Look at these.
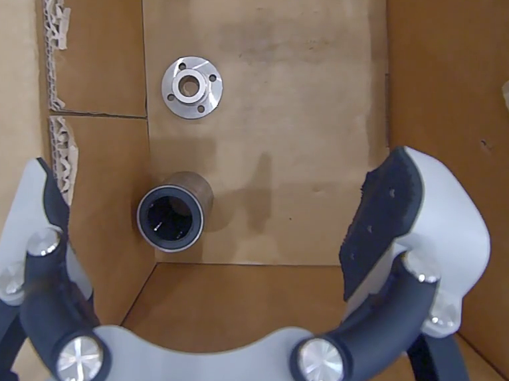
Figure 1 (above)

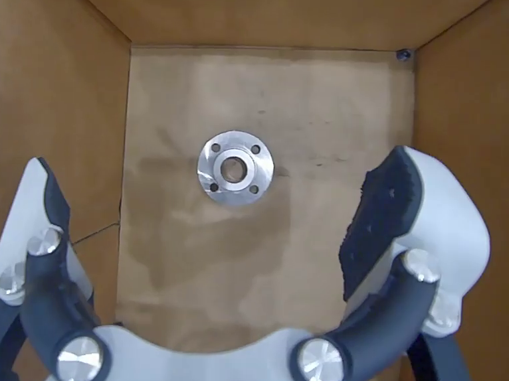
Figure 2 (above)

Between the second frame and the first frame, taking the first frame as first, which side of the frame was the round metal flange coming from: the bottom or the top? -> the top
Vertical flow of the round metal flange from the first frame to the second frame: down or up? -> down
